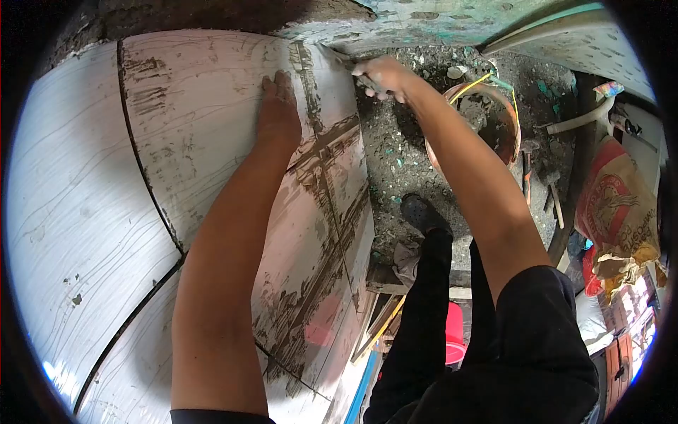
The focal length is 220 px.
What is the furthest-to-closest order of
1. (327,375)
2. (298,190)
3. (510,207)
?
(327,375) → (298,190) → (510,207)

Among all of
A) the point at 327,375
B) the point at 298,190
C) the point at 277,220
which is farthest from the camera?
the point at 327,375

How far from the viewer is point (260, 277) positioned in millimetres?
307

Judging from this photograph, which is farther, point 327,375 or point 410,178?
point 410,178

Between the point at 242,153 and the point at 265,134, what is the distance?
1.72 inches

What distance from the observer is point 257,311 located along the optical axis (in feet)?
0.974

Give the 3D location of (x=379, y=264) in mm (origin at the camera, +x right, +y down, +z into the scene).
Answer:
(194, 250, 1063)

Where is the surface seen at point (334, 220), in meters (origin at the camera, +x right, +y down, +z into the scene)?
(-0.015, 0.014, 0.562)

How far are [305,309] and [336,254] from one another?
186 millimetres

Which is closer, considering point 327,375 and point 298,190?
point 298,190

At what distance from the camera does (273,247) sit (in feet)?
1.109

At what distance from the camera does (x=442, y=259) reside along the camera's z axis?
660mm

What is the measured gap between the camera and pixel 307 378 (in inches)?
16.73

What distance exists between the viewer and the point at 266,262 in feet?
1.050

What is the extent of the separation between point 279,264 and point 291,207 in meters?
0.103

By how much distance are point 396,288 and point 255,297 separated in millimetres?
789

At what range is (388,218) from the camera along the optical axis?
0.923 m

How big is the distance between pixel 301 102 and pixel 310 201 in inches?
7.93

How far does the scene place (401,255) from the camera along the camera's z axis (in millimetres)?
933

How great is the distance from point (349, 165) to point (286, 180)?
322 mm

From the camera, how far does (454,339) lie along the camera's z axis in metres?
0.921

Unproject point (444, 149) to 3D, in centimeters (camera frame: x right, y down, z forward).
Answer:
(13.0, -8.1, 24.2)
